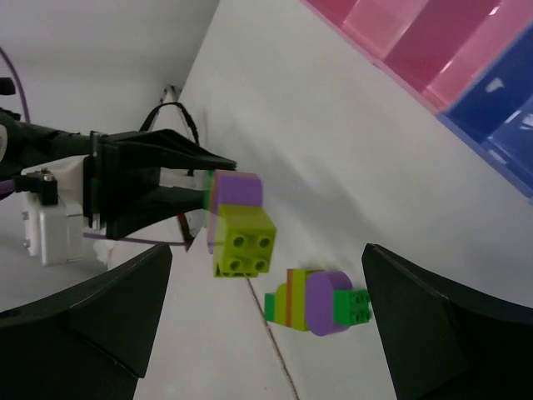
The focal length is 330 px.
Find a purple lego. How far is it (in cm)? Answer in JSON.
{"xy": [321, 285], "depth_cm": 33.0}
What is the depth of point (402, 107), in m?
0.314
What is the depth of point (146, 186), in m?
0.315
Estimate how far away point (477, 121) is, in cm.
22.8
